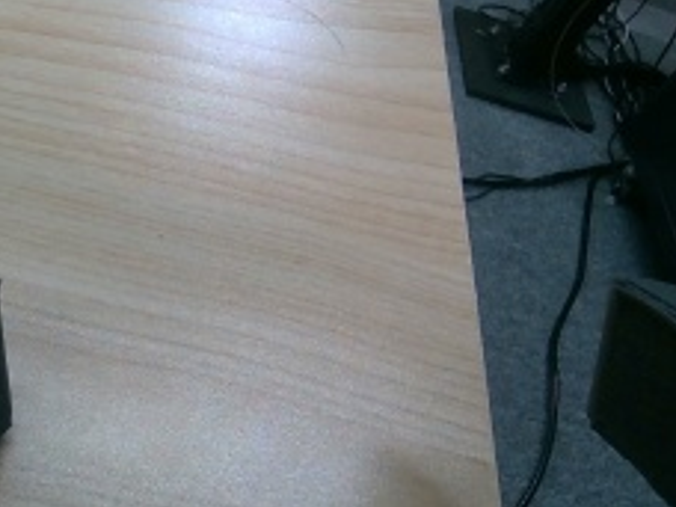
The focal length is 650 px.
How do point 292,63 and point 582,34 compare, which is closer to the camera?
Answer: Point 292,63
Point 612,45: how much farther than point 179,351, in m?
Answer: Approximately 1.412 metres
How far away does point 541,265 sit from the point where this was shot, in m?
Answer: Approximately 1.110 metres
